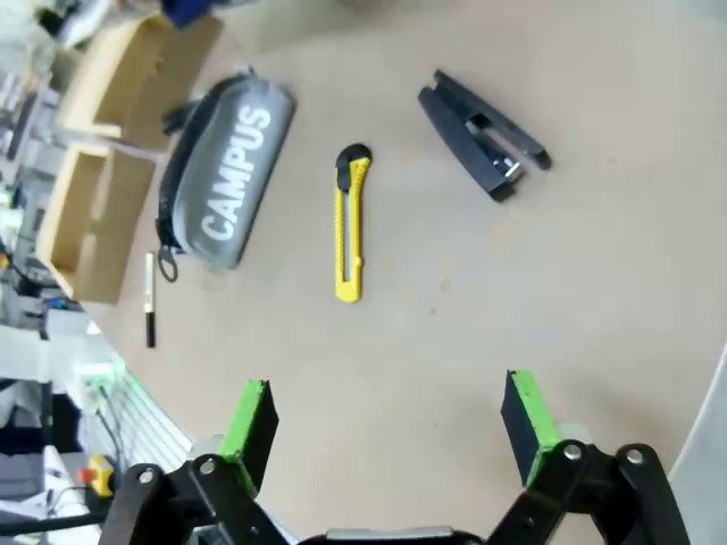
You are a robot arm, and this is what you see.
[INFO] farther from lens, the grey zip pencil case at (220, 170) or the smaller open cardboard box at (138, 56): The smaller open cardboard box
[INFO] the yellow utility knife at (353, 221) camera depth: 14 in
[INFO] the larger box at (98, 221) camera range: 21 in
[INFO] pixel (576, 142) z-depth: 11 in
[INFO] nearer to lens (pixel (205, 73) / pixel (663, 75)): Pixel (663, 75)
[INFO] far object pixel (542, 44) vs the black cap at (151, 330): The black cap at (151, 330)
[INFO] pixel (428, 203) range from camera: 13 in
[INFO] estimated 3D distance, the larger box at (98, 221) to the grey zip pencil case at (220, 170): 10 in
